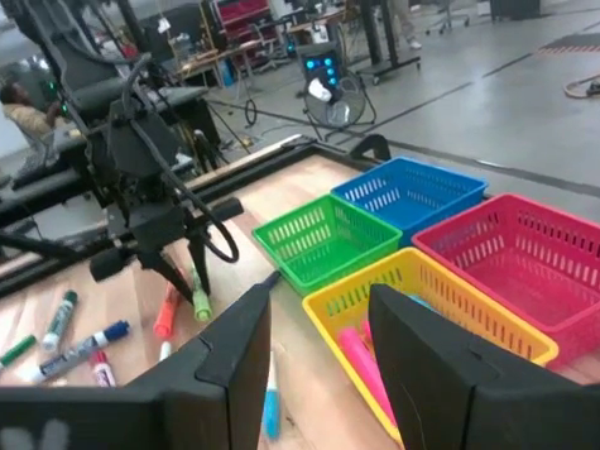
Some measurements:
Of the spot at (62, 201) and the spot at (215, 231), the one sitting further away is the spot at (62, 201).
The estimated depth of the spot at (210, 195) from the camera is 776 millimeters.
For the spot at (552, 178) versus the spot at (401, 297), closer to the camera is the spot at (401, 297).
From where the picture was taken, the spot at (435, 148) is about 2783 millimeters away.
